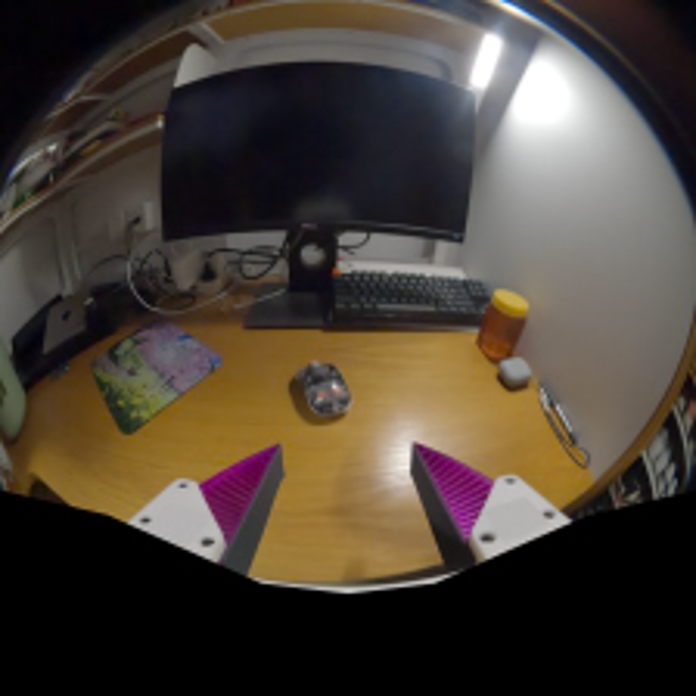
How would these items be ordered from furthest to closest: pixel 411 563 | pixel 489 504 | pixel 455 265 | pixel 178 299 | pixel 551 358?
pixel 455 265 → pixel 178 299 → pixel 551 358 → pixel 411 563 → pixel 489 504

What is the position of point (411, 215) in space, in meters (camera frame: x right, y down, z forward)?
(0.109, -0.225, 0.421)

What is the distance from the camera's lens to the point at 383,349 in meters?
0.469

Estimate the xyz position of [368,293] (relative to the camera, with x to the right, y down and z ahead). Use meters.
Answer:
(0.037, -0.101, 0.509)

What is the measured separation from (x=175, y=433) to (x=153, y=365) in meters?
0.166

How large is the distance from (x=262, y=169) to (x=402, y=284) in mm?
348

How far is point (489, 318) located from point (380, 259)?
0.354 m

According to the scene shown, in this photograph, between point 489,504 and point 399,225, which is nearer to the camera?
point 489,504

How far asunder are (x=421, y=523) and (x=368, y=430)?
0.451ft

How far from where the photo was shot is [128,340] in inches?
16.86

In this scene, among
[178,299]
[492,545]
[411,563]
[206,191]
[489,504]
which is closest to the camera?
[492,545]

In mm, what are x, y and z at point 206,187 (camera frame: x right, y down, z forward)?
(-238, -266, 350)

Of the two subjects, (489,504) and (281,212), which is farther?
(281,212)

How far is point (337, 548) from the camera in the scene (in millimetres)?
209

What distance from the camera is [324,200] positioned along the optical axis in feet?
1.296

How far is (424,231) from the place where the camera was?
0.437 metres

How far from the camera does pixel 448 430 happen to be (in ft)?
1.104

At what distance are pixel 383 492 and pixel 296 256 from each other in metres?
0.466

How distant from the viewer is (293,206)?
0.396m

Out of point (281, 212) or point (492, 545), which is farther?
point (281, 212)

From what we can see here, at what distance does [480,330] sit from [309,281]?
0.371 meters

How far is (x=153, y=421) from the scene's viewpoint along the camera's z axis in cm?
29.8

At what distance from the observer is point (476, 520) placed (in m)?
0.074
